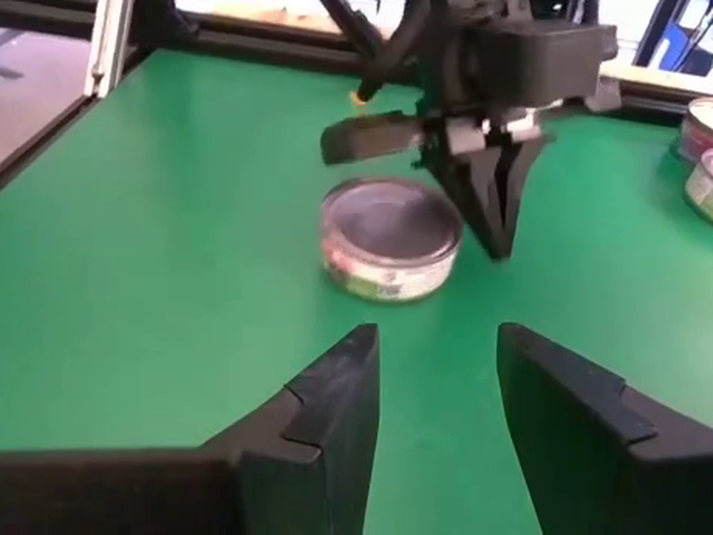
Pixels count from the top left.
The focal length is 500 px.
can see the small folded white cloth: false
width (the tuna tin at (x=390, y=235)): 81 millimeters
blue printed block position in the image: not in view
